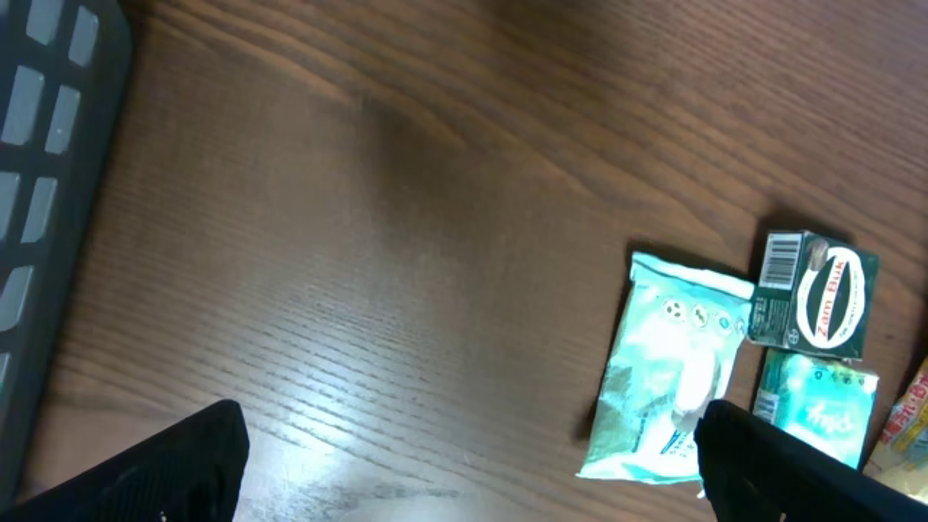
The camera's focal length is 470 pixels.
If every pixel's y were replaced by height minus y, which side would the barcode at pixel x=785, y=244 land on, left or right?
Right

Which side of the frame should the arm head for if it wants to avoid the barcode: left or right?
Left

If we cropped this photo down to only its right half, would the snack bag at pixel x=817, y=393 still be in it?
Yes

